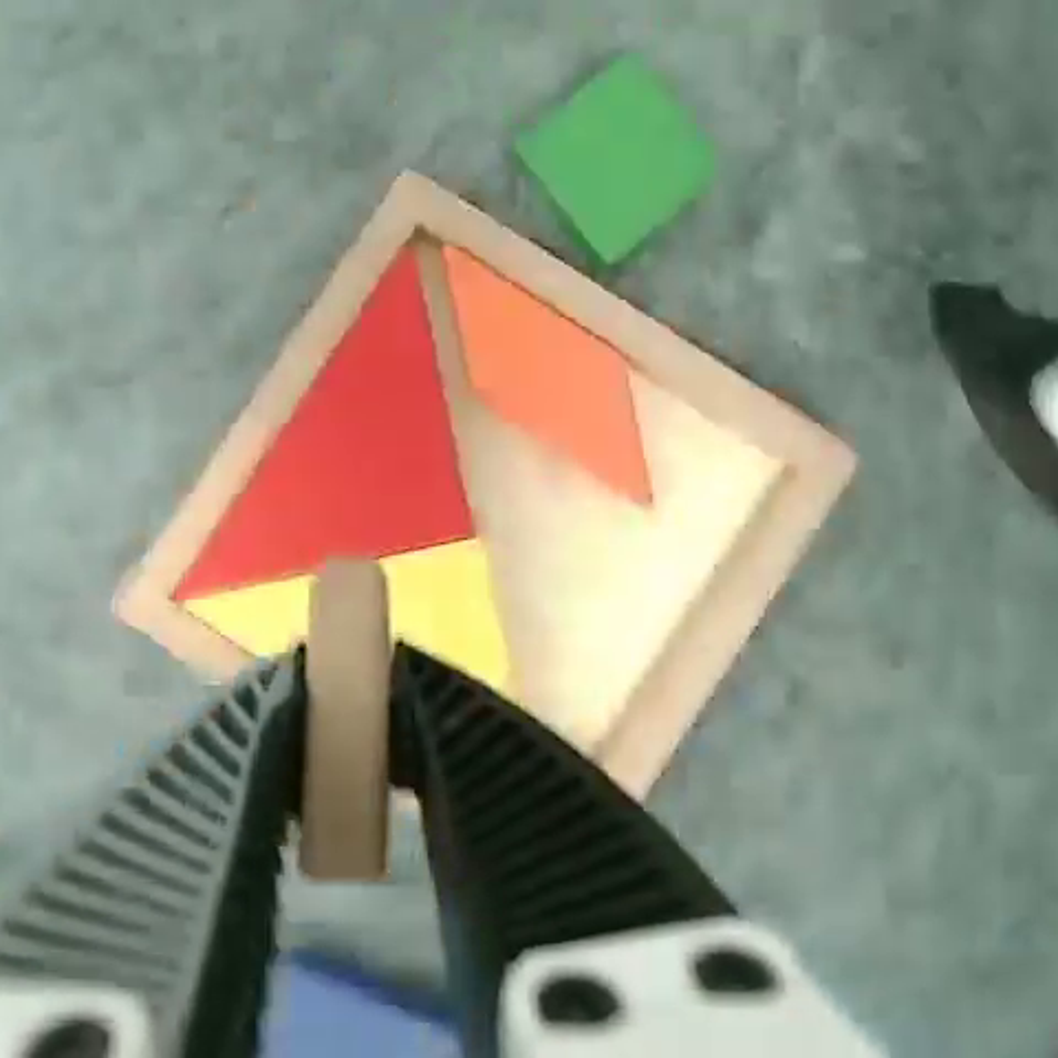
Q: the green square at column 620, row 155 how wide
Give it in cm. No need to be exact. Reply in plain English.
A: Somewhere near 4 centimeters.
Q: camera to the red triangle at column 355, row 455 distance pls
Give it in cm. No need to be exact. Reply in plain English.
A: About 23 centimeters from the camera.
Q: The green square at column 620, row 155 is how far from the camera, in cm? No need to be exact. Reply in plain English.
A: 23 centimeters, roughly.
